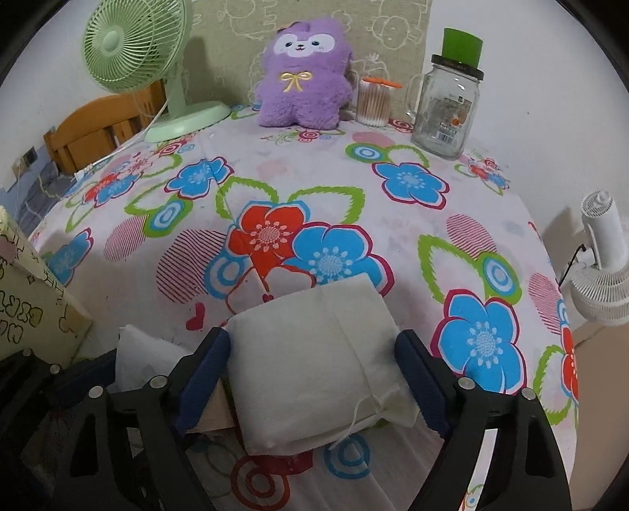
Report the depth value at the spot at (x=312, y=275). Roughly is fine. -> 15 cm
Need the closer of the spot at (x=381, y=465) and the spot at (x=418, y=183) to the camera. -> the spot at (x=381, y=465)
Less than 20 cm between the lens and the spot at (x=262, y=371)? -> yes
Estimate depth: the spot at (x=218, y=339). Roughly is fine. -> 10 cm
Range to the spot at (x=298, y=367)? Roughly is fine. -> 10 cm
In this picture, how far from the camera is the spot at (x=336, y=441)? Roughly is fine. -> 9 cm
